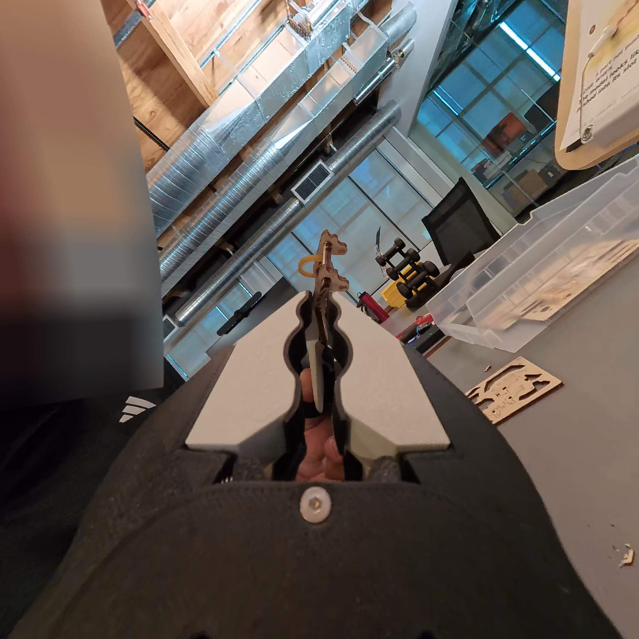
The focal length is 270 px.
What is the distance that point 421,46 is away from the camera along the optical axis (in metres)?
3.268

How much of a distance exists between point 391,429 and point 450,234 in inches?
72.65

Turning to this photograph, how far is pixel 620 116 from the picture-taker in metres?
0.200

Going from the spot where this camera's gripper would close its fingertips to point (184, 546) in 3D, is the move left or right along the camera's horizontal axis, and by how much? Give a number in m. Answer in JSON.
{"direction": "left", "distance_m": 0.023}

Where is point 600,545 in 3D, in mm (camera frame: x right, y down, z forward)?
(167, 135, 160)

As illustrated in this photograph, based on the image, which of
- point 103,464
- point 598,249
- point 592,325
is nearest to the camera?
point 103,464

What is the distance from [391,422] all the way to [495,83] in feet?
21.659

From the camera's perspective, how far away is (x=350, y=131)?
469.4cm

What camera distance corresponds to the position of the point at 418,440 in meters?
0.064

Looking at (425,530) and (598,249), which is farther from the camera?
(598,249)

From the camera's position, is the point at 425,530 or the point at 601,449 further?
the point at 601,449

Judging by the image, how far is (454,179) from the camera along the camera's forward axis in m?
4.690

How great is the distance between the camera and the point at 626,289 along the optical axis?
1.048ft

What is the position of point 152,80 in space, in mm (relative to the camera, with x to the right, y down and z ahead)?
(-1455, -2081, 2333)

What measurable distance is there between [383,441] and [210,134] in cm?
312.8

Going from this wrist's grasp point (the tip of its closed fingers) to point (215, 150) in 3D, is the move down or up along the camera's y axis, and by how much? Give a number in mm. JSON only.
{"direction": "up", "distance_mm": 1615}

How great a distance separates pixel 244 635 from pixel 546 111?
20.971 feet

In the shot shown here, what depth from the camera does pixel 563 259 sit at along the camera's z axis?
361 mm

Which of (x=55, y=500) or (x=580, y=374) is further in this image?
(x=580, y=374)

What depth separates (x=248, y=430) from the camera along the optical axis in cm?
6.6

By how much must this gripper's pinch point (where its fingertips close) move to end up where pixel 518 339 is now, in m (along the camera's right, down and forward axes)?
(0.292, 0.045, 0.241)

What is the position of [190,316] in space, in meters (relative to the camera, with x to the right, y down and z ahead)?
(-2.313, -0.063, 4.797)

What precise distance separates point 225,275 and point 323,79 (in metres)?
3.074

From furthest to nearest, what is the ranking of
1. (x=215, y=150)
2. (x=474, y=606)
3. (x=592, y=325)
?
(x=215, y=150) > (x=592, y=325) > (x=474, y=606)

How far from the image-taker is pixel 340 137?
4.680 meters

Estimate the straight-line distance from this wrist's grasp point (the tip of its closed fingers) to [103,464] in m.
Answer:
0.226

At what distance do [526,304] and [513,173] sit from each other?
5.445 m
